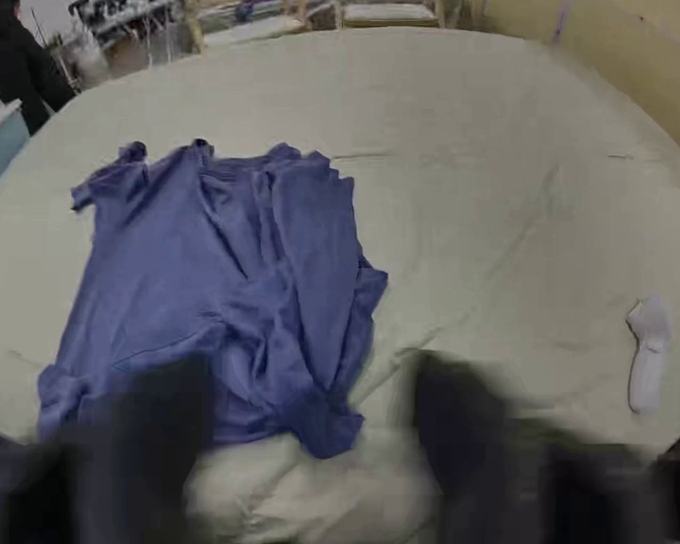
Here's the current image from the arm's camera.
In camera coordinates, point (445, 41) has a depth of 673 millimeters.
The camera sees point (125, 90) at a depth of 694 millimeters.
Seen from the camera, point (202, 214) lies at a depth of 342 millimeters.
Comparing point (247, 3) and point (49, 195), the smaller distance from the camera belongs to point (49, 195).
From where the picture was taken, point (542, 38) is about 1080 millimeters away.
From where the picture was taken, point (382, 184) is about 363 millimeters away.
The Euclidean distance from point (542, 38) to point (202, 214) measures 1913 millimeters.
